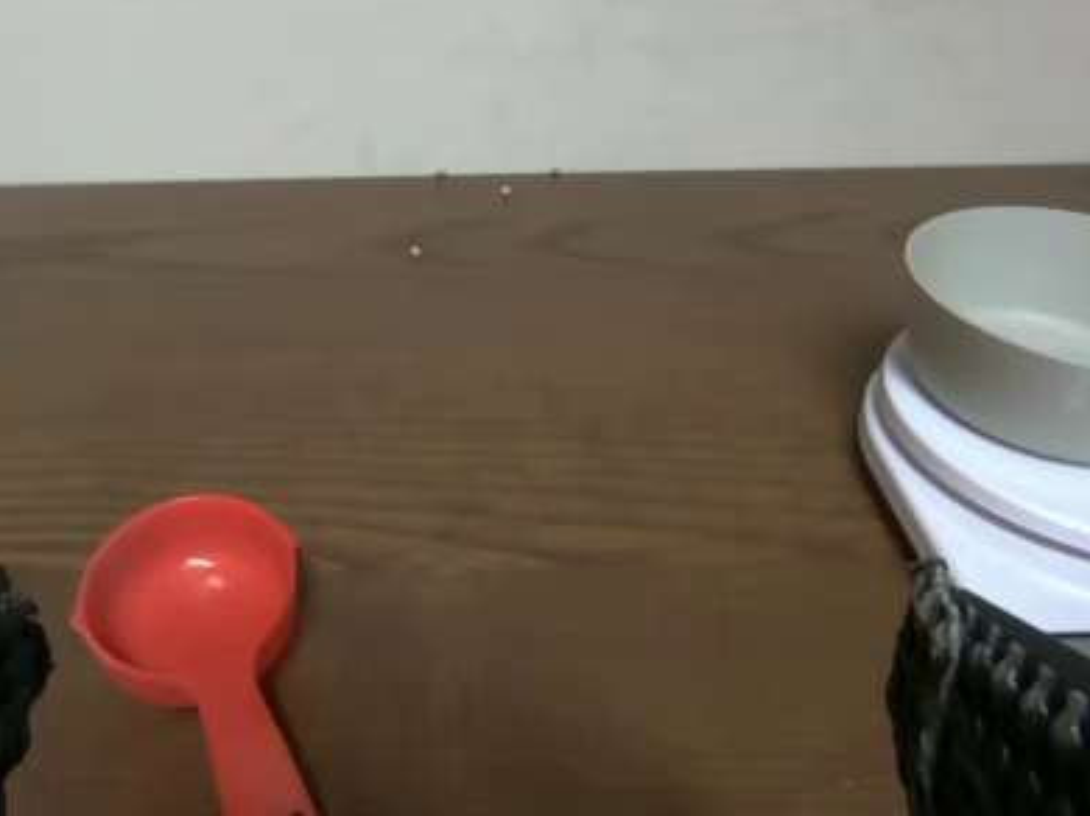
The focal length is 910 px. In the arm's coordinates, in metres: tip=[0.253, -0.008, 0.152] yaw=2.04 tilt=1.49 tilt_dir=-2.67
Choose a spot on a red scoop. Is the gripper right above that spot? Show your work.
Red scoop: pixel (191, 579)
Spot straight below the gripper: below the image
Error right in the image ≈ -0.095 m
Error up in the image ≈ 0.145 m
Image right, in the arm's axes = (cos(yaw), sin(yaw)) = (cos(2.04), sin(2.04)) = (-0.452, 0.892)
Image up, in the arm's axes = (-sin(yaw), cos(yaw)) = (-0.892, -0.452)
Move = error right · image right + error up · image up = -0.095 · (-0.452, 0.892) + 0.145 · (-0.892, -0.452) = (-0.086, -0.150) m
Goal = tip + move = (0.253, -0.008) + (-0.086, -0.150) = (0.167, -0.158) m
Length of the move = √((-0.086)² + (-0.150)²) = 0.173 m
Lined up (within 0.02 m)? 0.173 ≥ 0.02, so no
